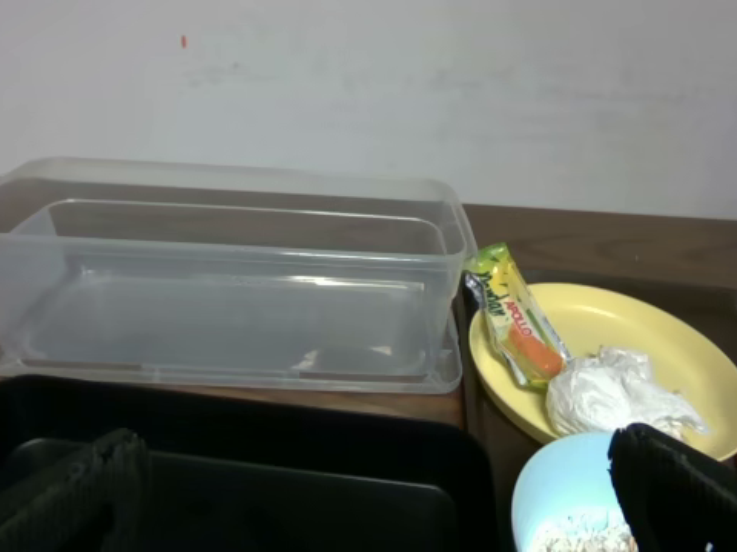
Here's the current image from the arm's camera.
3D distance between the spot at pixel (x=74, y=269) and the spot at pixel (x=525, y=29): 47.9 centimetres
depth to the spot at pixel (x=734, y=65): 53.4 centimetres
deeper of the spot at pixel (x=525, y=29) and the spot at pixel (x=456, y=341): the spot at pixel (x=525, y=29)
